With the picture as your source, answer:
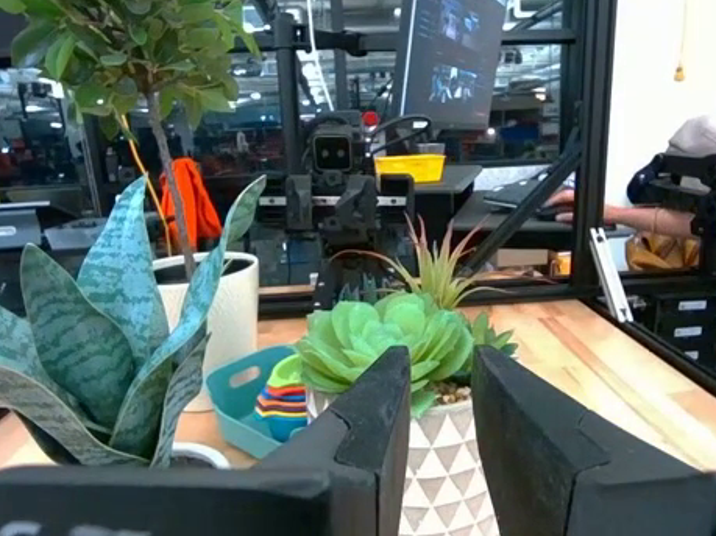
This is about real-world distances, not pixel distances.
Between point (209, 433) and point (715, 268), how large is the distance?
2.614 ft

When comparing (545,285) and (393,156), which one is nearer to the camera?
(545,285)

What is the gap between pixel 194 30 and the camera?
18.00 inches

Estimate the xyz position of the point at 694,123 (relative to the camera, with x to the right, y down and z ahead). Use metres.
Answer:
(0.844, -0.362, 1.207)

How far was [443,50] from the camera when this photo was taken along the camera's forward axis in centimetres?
109.8

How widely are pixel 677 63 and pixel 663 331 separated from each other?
223.0cm

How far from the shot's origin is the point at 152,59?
0.448 metres

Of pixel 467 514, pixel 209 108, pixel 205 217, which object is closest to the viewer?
pixel 467 514

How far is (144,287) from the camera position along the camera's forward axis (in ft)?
0.885

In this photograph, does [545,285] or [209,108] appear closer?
[209,108]

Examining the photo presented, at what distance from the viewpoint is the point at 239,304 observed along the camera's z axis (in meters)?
0.504

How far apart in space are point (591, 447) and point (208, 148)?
10.146 feet

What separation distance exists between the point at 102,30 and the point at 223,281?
0.748ft

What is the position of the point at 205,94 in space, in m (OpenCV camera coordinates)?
(-0.149, -0.171, 0.509)

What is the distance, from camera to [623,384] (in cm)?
51.2

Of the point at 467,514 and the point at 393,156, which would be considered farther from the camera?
the point at 393,156

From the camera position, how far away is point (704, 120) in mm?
1180

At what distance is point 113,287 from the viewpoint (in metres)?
0.278

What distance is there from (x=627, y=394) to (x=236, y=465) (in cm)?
38.2

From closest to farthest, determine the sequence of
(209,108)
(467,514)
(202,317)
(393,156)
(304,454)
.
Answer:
(304,454), (202,317), (467,514), (209,108), (393,156)

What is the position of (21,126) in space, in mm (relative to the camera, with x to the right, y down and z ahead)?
(-1960, -822, 3069)

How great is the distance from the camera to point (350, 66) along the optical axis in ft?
4.412

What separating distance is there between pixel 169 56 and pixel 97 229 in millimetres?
1628
